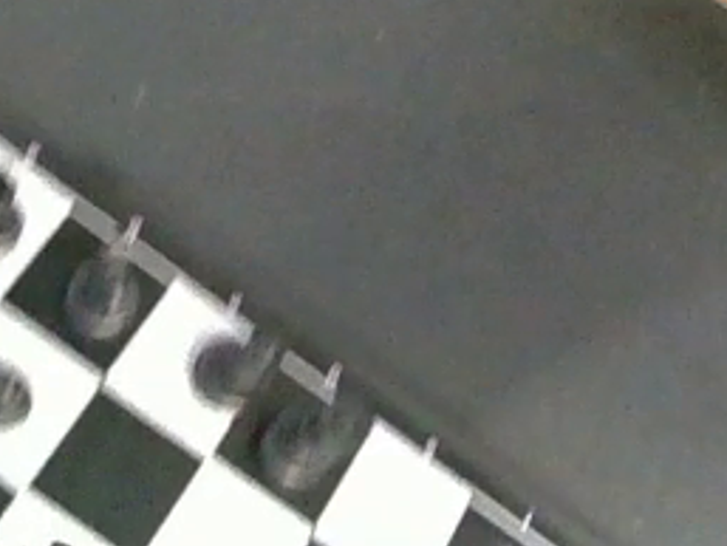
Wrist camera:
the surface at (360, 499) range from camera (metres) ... 0.279
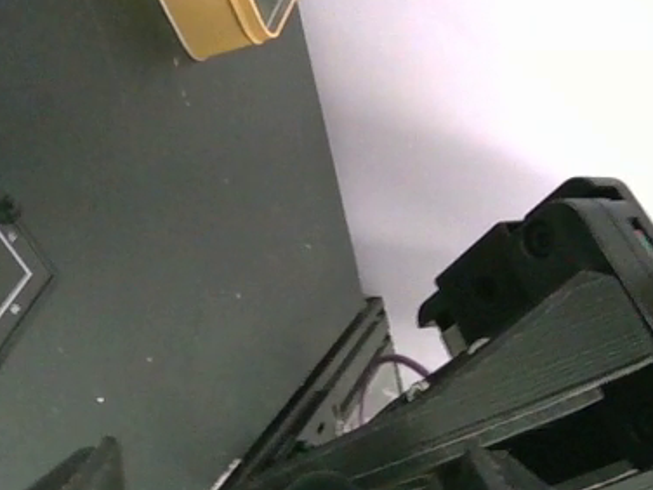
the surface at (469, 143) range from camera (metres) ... 0.694
